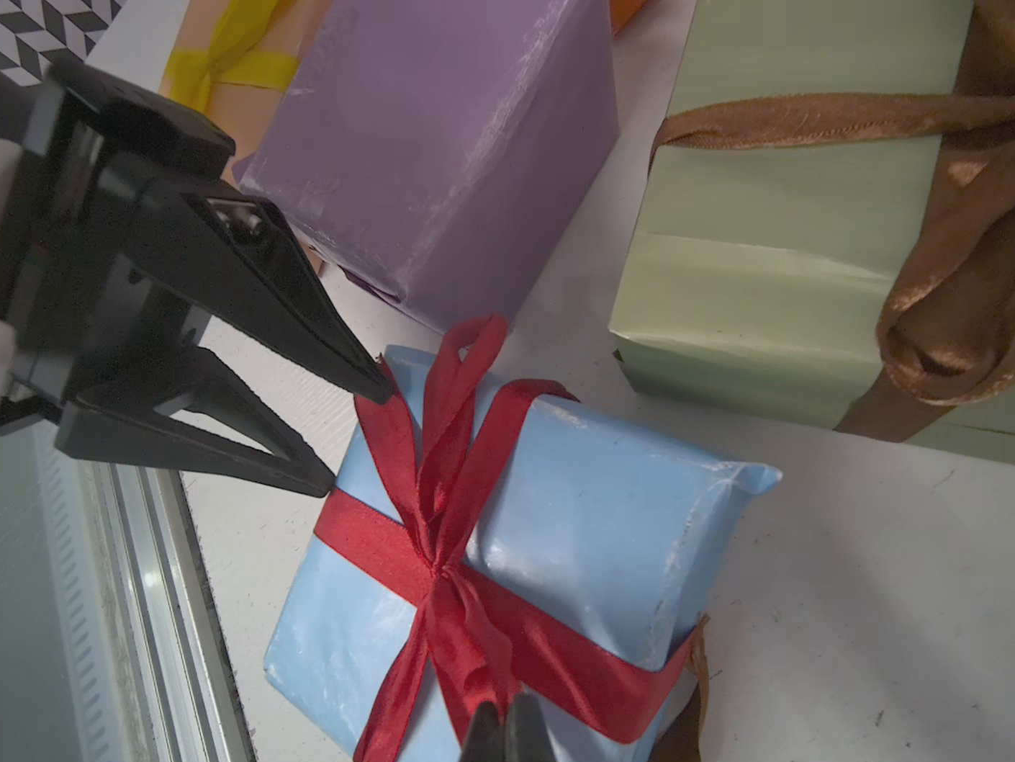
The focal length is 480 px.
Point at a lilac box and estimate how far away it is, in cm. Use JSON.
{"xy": [445, 150], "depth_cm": 19.1}
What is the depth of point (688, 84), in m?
0.175
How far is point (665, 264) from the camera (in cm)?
16.2
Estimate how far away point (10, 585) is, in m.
0.393
